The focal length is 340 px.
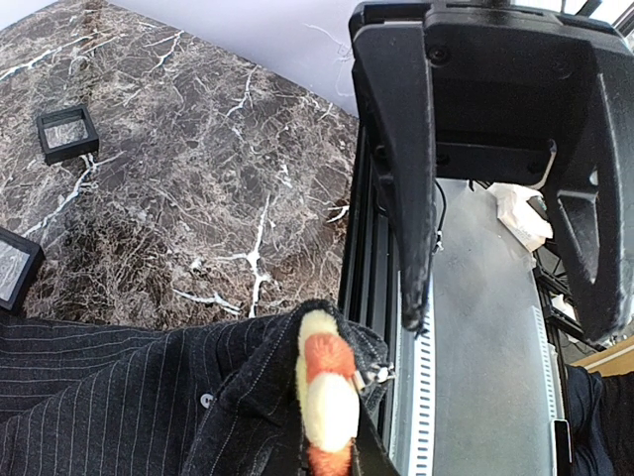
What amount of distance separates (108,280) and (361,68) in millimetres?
301

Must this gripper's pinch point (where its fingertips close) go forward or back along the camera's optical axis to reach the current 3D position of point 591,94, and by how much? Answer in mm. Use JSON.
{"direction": "back", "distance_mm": 27}

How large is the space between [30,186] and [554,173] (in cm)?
43.3

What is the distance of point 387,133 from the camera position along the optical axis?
0.252 ft

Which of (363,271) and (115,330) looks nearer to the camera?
(115,330)

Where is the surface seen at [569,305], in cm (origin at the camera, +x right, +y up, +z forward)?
(69.1, -19.1, 72.6)

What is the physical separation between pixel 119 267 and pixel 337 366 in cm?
29.4

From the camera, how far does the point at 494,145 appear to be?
11.1 centimetres

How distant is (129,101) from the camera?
40.5cm

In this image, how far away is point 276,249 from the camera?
400 millimetres

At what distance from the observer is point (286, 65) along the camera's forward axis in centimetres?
65.4

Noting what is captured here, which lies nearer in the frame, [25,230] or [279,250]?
[25,230]

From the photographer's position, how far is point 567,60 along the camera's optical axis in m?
0.072

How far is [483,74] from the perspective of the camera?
8.7cm

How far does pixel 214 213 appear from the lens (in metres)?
0.383

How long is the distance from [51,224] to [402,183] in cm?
35.0

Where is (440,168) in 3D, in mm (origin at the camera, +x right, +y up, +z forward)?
(50, 27, 127)

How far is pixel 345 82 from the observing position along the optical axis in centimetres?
67.3

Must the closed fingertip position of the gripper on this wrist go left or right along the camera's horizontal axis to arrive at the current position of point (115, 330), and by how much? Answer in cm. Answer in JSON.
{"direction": "left", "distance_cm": 17.5}

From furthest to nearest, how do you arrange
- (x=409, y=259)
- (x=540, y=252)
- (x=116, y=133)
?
(x=540, y=252), (x=116, y=133), (x=409, y=259)

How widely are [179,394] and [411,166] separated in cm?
21.7

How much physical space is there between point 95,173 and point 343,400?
380 millimetres

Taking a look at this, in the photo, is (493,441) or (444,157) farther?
(493,441)

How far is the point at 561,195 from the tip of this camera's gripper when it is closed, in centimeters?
10.8

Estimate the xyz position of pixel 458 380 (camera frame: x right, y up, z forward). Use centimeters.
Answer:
(20.4, -20.5, 42.1)

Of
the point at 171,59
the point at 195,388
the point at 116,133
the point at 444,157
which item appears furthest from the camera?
the point at 171,59

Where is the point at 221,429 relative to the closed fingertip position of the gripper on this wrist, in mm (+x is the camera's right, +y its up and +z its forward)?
(-33, -10, 4)
